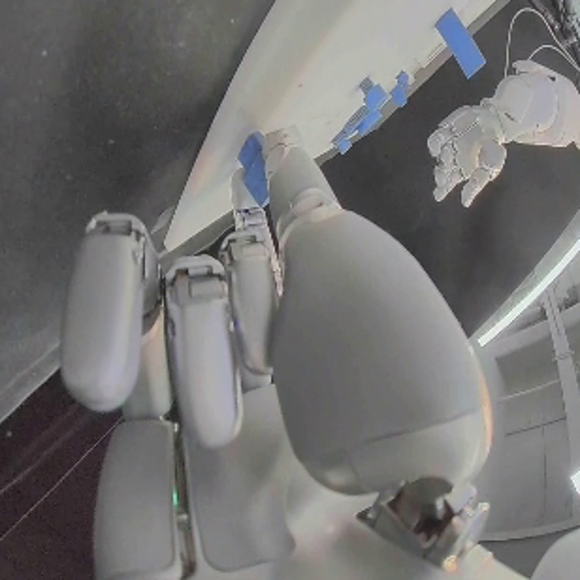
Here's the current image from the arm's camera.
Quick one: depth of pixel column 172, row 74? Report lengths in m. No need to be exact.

0.05 metres

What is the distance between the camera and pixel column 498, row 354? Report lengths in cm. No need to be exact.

224 centimetres

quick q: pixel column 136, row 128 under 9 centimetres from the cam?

Yes

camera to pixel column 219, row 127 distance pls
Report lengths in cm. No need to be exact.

9 centimetres

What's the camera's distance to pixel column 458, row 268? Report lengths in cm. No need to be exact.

109 centimetres

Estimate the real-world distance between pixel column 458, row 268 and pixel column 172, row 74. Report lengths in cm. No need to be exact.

135 centimetres

